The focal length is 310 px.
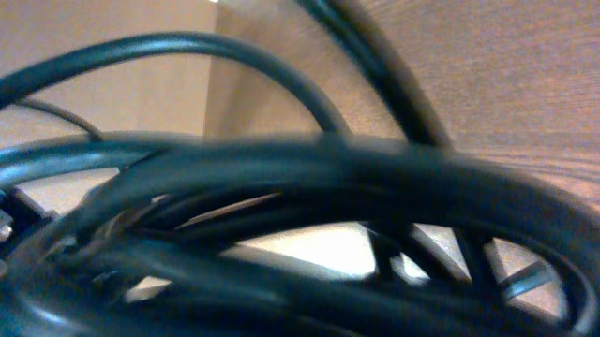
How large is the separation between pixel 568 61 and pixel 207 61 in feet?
2.707

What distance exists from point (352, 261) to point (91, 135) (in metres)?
0.707

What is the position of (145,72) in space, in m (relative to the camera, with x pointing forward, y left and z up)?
(0.774, 0.388, 0.243)

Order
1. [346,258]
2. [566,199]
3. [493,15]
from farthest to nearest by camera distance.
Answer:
[346,258] > [493,15] > [566,199]

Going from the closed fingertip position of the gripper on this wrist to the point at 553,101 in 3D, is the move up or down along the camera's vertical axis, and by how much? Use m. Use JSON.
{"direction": "up", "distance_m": 0.075}

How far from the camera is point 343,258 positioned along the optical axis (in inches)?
13.05

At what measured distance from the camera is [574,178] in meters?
0.174

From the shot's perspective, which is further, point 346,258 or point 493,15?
point 346,258

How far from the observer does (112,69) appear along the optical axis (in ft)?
2.417

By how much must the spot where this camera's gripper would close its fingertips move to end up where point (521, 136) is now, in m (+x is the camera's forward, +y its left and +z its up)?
(0.103, -0.147, 0.055)

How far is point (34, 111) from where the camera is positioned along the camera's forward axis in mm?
671

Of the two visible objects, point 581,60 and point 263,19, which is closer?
point 581,60

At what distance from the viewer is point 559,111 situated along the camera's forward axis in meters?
0.182

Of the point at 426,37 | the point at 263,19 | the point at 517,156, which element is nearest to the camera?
the point at 517,156

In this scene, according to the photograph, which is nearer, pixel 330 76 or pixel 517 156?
pixel 517 156

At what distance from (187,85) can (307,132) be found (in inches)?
21.73

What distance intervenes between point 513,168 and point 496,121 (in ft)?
0.114

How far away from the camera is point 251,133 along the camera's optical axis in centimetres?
56.6

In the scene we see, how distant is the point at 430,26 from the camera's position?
0.262 m

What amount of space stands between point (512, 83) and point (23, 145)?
882mm

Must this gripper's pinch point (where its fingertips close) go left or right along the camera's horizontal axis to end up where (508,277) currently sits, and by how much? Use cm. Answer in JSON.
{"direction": "right", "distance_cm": 13.8}

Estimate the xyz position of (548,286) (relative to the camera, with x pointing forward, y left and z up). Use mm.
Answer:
(180, -150, -72)

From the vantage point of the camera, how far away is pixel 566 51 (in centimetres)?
18.1

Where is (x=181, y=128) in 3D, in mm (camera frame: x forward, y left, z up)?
(831, 318, 105)

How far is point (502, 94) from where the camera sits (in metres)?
0.210

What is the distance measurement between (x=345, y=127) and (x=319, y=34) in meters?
0.148

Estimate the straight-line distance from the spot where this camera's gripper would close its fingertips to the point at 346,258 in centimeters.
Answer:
24.8
